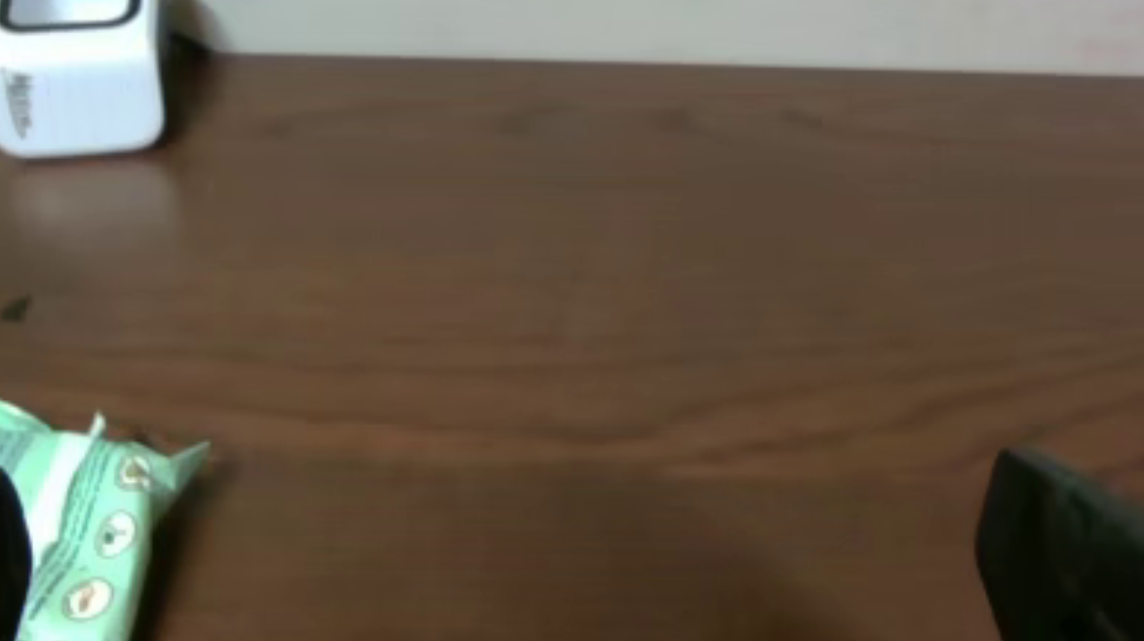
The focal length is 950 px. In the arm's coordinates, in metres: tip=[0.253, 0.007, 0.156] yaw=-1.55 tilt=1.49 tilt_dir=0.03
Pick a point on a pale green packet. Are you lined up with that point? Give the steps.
Pale green packet: at (100, 484)
Where the gripper would land, going straight down: below the picture
Error right in the picture ≈ -0.108 m
Error up in the picture ≈ 0.123 m
Picture right, in the arm's axes = (cos(yaw), sin(yaw)) = (cos(-1.55), sin(-1.55)) = (0.021, -1.000)
Picture up, in the arm's axes = (-sin(yaw), cos(yaw)) = (1.000, 0.021)
Move = error right * picture right + error up * picture up = -0.108 * (0.021, -1.000) + 0.123 * (1.000, 0.021) = (0.121, 0.111) m
Target = tip + move = (0.253, 0.007) + (0.121, 0.111) = (0.374, 0.118) m
Length of the move = sqrt(0.121^2 + 0.111^2) = 0.164 m
Lined up (within 0.02 m)? 0.164 >= 0.02, so no
